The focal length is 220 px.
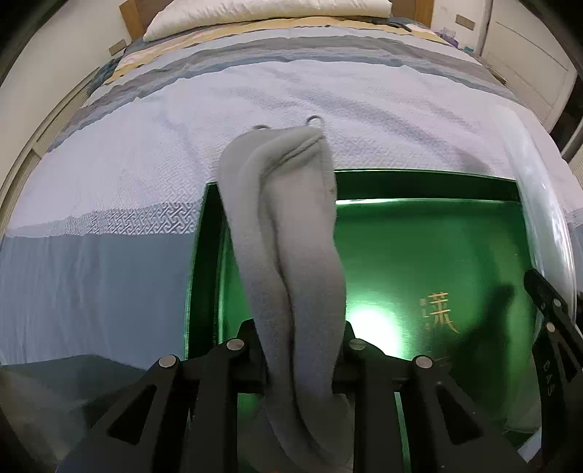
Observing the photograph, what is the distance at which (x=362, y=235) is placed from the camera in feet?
0.442

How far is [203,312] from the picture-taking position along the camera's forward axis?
4.51 inches

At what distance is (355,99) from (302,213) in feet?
0.686

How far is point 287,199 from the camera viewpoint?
0.093 metres

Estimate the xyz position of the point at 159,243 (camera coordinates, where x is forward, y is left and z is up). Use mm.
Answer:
(150, 101, 1)

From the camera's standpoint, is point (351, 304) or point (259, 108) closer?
point (351, 304)

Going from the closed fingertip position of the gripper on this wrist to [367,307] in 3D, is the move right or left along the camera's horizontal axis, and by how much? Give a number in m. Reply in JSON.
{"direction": "right", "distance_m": 0.043}

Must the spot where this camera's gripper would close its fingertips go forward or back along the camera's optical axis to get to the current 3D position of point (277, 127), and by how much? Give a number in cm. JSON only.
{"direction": "forward", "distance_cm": 6.3}

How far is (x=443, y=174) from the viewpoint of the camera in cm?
12.1

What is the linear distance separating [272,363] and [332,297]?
1.32 inches

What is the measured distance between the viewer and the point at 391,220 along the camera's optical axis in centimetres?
13.7

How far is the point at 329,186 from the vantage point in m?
0.108

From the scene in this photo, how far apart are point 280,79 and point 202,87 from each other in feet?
0.409

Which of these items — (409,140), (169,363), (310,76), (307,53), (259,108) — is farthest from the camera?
(307,53)

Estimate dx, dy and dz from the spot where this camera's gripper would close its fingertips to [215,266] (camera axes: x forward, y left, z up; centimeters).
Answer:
(0.5, 4.8, 2.2)

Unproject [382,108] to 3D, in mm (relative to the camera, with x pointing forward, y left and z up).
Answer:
(200, -100, 152)

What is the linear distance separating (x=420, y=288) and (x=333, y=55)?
1.327 feet

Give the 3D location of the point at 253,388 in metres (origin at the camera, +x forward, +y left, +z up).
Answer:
(0.069, 0.014, -0.051)

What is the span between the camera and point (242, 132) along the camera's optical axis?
194mm

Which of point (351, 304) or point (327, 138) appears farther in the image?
point (327, 138)

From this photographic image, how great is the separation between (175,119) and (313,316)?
0.286 m

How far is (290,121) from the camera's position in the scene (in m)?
0.198

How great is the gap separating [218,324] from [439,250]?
5.85 inches

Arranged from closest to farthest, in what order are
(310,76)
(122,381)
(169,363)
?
(169,363) < (122,381) < (310,76)

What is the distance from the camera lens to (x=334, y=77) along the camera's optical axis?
0.790 feet

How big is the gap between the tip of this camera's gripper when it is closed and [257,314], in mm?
54
